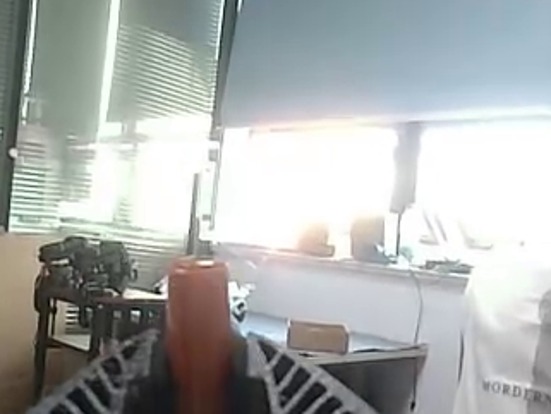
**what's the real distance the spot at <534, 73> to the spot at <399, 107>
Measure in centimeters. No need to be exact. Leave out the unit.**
57

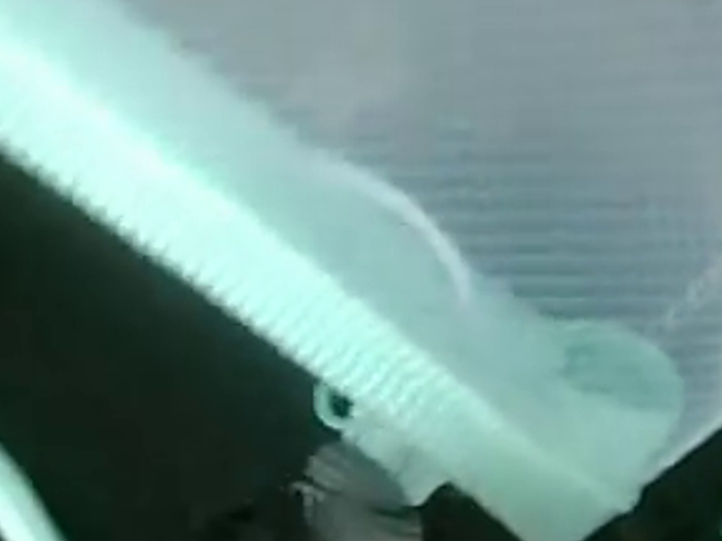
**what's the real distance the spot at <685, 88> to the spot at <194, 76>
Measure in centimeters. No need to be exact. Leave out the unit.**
5

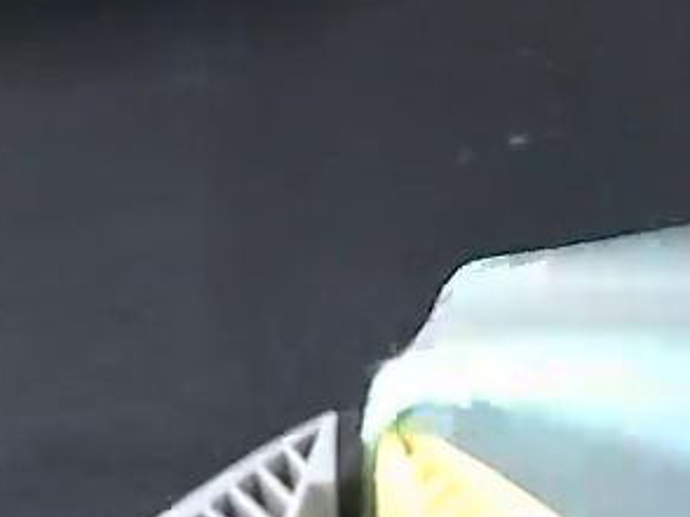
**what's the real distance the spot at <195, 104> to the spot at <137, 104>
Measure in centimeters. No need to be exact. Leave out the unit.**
3

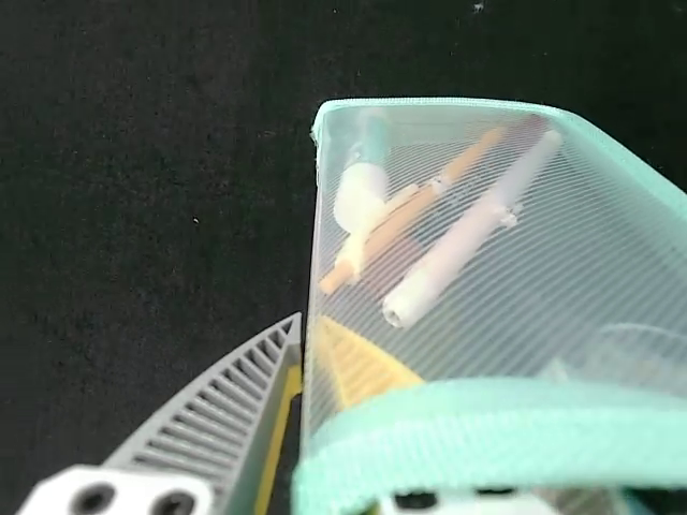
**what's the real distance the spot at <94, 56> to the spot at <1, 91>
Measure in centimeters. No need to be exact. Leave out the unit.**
6

